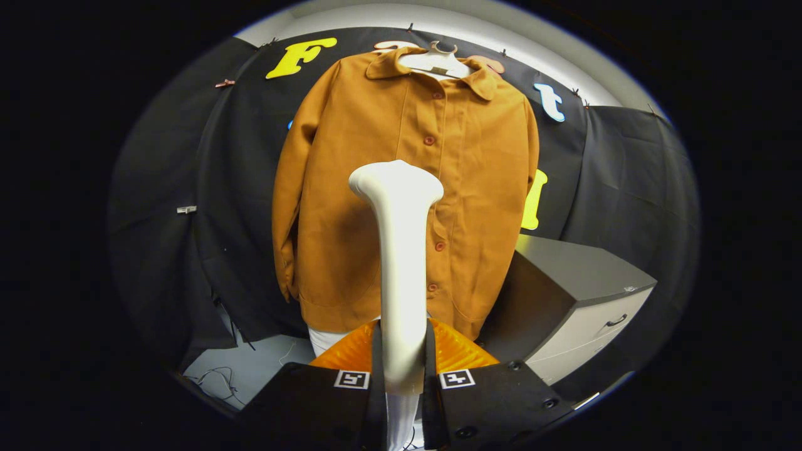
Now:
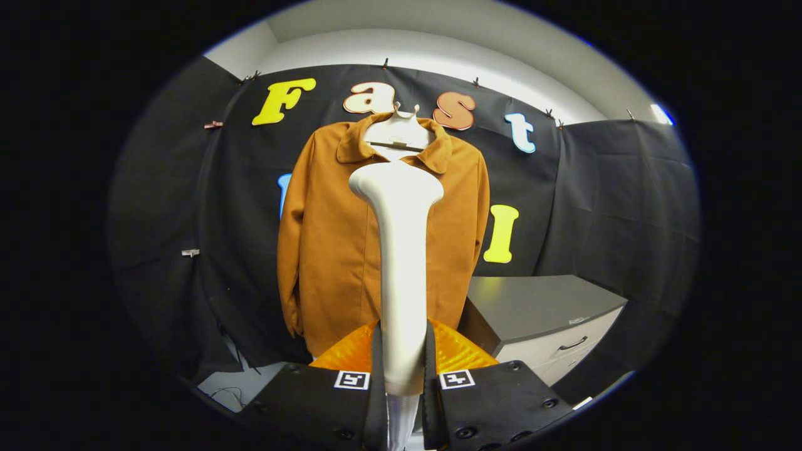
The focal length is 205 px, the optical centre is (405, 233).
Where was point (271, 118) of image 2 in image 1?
[287, 70]
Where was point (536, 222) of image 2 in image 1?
[563, 191]
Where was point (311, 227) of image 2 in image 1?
[323, 145]
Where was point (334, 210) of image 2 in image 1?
[357, 125]
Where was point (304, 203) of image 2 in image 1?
[318, 119]
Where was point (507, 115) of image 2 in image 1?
[536, 84]
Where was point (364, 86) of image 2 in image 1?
[388, 44]
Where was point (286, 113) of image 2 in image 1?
[303, 65]
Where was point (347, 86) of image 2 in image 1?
[369, 44]
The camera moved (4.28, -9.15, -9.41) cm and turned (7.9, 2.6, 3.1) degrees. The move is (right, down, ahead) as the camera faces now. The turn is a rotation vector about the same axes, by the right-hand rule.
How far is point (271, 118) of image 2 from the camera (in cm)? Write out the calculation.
Same point in image 1: (287, 70)
Lens distortion: too large to triangulate
Depth ≈ 61.4 cm
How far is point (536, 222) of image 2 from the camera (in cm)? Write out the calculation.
Same point in image 1: (563, 191)
Lens distortion: too large to triangulate
Depth ≈ 93.0 cm
